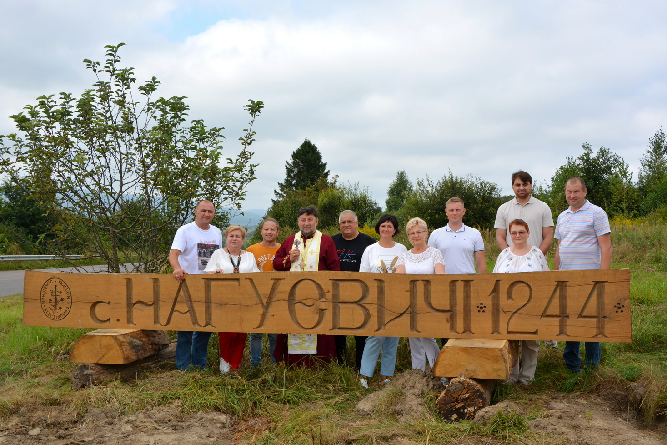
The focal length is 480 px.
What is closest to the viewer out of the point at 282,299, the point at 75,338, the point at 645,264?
the point at 282,299

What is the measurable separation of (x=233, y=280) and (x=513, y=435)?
8.09 ft

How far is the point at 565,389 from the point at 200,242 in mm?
3393

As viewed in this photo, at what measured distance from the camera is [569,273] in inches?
138

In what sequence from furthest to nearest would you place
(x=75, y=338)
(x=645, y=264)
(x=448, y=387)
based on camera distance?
(x=645, y=264) > (x=75, y=338) > (x=448, y=387)

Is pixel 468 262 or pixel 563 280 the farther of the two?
pixel 468 262

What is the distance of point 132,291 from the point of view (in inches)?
171

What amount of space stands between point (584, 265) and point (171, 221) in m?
4.61

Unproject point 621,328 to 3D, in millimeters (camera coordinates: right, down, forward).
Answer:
(2036, 748, 3422)

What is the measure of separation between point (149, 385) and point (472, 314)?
2.74 meters

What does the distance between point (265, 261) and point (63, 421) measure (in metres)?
2.20

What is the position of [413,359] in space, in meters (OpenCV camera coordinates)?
(0.71, 1.21, 4.27)

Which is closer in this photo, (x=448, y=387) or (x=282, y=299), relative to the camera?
(x=448, y=387)

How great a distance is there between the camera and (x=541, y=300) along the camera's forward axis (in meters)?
3.57

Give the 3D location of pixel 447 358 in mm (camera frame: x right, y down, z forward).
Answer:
(810, 963, 3428)

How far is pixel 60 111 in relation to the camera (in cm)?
542

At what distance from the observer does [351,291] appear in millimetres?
3934

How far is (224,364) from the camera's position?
444 cm

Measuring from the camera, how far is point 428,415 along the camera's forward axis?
10.7 feet

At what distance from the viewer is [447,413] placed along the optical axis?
3259 mm

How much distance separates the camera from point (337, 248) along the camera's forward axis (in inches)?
193

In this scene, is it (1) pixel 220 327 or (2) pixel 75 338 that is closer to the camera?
(1) pixel 220 327

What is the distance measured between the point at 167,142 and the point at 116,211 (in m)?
1.22
